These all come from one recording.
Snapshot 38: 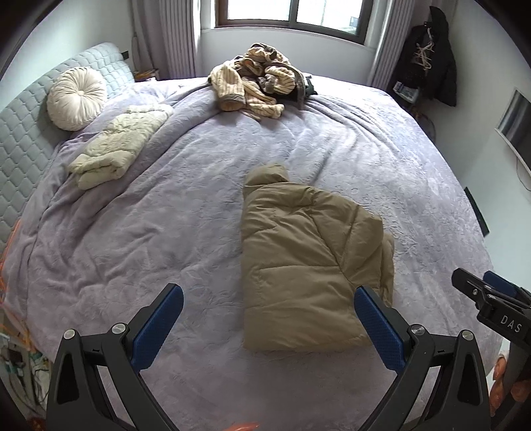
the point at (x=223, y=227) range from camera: 19 inches
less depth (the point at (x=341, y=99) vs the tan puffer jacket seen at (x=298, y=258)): the tan puffer jacket seen at (x=298, y=258)
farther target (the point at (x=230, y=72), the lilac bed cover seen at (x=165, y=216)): the point at (x=230, y=72)
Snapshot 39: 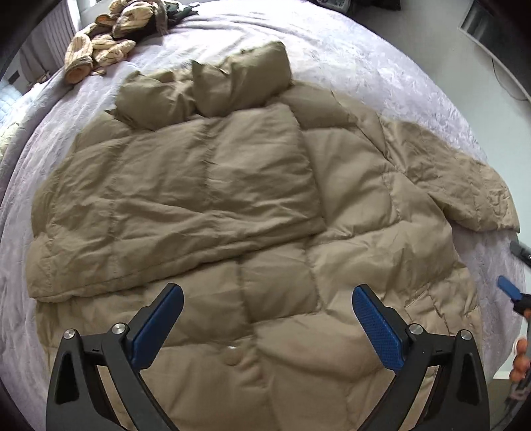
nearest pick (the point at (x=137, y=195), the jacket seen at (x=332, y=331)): the jacket seen at (x=332, y=331)
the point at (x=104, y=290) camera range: 5 inches
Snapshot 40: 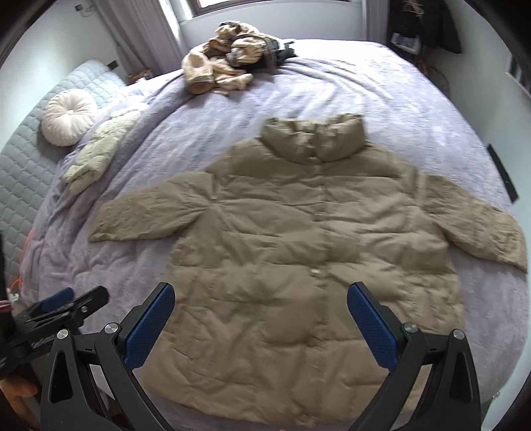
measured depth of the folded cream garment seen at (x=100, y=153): 20 inches
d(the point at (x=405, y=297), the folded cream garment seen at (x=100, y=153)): 36 inches
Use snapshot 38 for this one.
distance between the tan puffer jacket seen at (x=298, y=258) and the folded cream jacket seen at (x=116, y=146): 25 inches
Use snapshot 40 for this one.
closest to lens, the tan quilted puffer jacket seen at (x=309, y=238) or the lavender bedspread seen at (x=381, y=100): the tan quilted puffer jacket
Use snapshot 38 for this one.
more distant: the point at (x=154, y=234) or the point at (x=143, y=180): the point at (x=143, y=180)
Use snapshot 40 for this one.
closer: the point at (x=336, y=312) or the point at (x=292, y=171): the point at (x=336, y=312)
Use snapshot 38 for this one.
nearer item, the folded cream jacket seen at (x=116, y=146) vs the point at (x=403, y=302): the point at (x=403, y=302)
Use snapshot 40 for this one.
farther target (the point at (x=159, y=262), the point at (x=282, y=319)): the point at (x=159, y=262)
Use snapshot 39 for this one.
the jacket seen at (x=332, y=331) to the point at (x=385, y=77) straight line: 21 inches
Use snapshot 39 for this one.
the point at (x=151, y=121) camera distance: 7 inches
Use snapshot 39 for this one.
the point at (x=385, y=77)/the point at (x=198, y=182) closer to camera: the point at (x=198, y=182)
